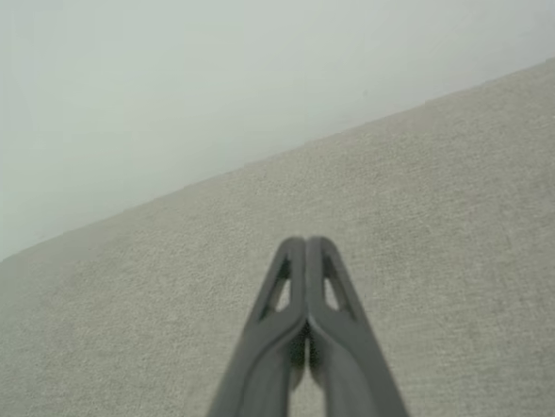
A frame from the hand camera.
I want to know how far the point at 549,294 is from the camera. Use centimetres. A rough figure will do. 22 centimetres
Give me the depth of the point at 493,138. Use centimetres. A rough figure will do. 34 centimetres
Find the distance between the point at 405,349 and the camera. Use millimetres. 231 millimetres
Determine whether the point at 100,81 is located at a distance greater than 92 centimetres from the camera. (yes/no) No
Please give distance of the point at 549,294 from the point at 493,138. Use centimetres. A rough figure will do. 16 centimetres
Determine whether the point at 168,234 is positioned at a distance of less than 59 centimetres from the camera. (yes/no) Yes
